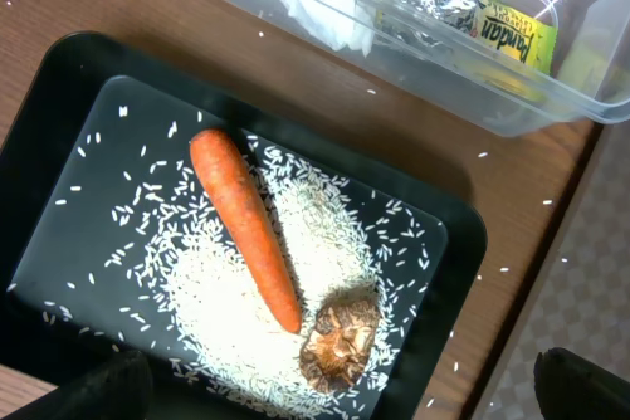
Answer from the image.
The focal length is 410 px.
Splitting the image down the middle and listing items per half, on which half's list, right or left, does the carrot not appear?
right
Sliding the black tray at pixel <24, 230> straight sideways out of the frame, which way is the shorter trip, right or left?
left
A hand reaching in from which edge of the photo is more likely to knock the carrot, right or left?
left
